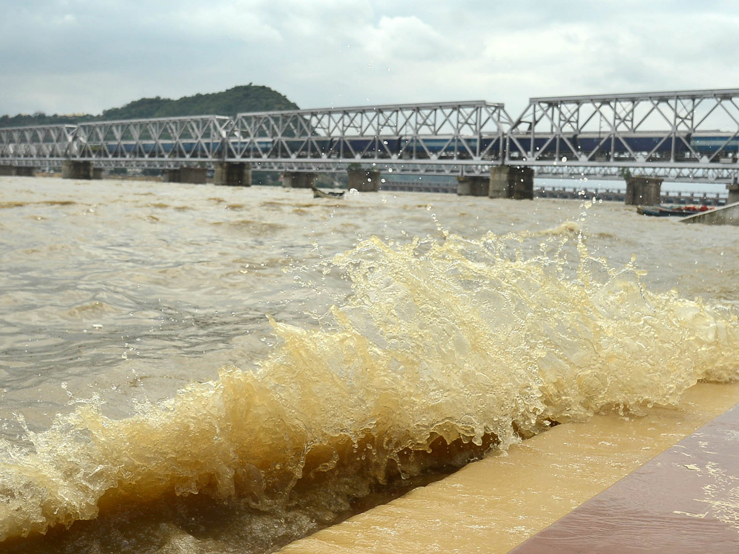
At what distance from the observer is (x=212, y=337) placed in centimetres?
585

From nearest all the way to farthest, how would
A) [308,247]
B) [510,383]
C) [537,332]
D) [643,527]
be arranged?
[643,527] → [510,383] → [537,332] → [308,247]

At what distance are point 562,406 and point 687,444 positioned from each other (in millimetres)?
1049

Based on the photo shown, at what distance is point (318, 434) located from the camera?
3178 mm

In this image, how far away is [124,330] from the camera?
5988mm

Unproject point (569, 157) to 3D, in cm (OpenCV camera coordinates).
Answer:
(1815, -1079, 6438)

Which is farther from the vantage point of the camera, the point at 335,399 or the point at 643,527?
the point at 335,399

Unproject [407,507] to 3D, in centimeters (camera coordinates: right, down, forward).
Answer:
(13, 81, 249)

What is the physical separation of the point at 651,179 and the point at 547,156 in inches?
399

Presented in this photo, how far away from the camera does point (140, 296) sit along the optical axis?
7598 millimetres

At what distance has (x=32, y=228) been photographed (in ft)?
46.5

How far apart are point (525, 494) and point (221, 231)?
550 inches

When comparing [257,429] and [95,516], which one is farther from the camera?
[257,429]

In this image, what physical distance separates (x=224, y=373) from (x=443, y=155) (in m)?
74.0

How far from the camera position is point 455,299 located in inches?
160

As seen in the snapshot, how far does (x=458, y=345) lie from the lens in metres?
3.72

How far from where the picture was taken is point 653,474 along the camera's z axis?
8.09ft

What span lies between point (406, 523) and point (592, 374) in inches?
84.0

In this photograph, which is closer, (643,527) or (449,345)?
(643,527)

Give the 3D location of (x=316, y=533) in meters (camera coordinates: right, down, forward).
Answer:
(-0.17, 0.85, 2.34)

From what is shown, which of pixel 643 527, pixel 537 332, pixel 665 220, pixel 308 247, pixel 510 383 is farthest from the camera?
pixel 665 220

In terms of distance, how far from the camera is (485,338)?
3.87 metres

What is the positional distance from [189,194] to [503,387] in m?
41.9
